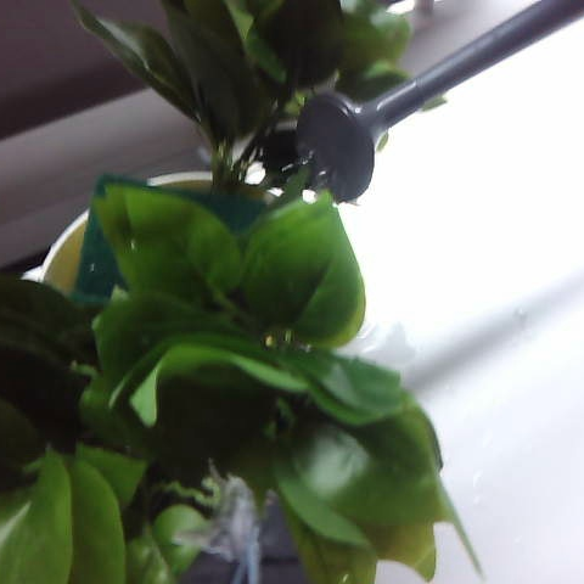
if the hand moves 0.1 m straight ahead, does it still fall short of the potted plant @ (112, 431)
No.
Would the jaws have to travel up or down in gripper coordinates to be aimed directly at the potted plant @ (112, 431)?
Down.
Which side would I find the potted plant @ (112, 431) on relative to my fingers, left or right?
Left.
